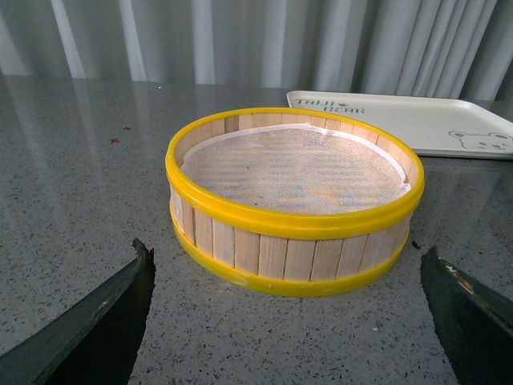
> Sideways, where's the white cloth located at (292, 169) compared to the fingertips? Answer in a sentence.
I'd say 0.029 m right.
> How distant is the round wooden steamer basket located at (292, 240) from the gripper fingertips? Tell me briefly.
About 0.096 m.
> Report the depth value at the white cloth located at (292, 169). Tell me briefly.
0.324 m, roughly.
